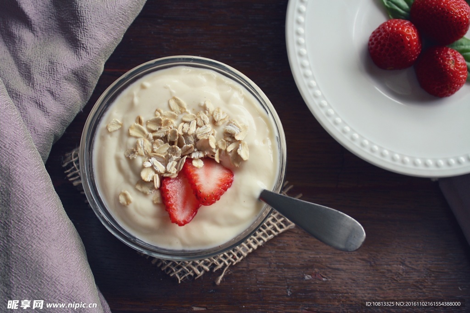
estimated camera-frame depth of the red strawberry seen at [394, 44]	335 mm
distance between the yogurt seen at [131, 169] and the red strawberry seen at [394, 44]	182 mm
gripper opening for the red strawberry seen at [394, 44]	33 mm
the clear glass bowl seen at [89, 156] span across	124 mm
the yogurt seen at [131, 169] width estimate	108 mm
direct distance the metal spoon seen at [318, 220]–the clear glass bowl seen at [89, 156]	145 mm
